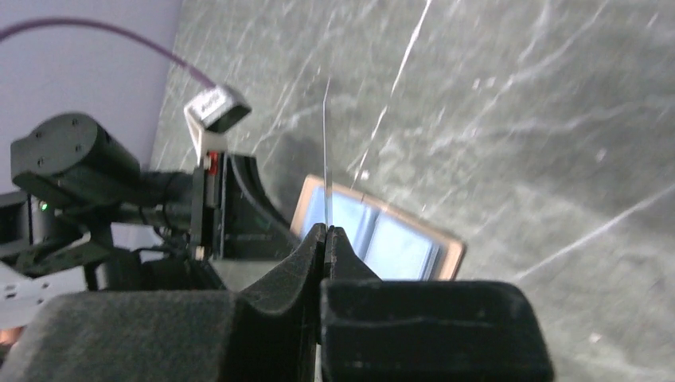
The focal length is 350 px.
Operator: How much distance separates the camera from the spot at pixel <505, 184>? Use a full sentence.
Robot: The camera sees the spot at pixel <505, 184> at a depth of 9.3in.
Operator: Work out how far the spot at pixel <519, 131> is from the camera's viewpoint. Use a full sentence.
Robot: The depth of the spot at pixel <519, 131> is 9.1in.
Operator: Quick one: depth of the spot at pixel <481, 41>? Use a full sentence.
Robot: The spot at pixel <481, 41> is at a depth of 9.8in.
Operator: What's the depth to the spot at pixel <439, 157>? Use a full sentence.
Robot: The distance from the camera to the spot at pixel <439, 157> is 10.6in.
